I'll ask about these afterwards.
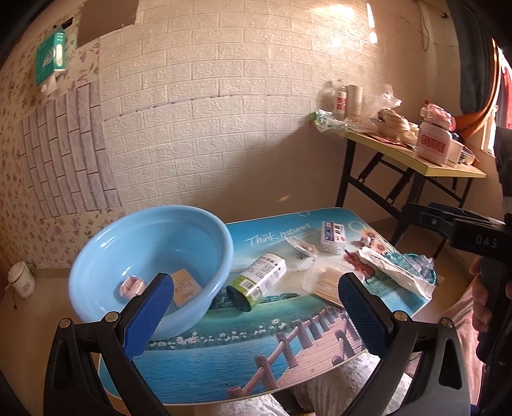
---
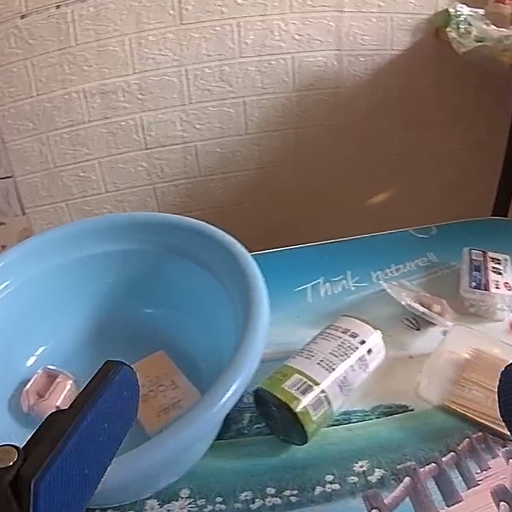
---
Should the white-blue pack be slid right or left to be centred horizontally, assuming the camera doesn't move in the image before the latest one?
Left.
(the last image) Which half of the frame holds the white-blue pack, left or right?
Right.
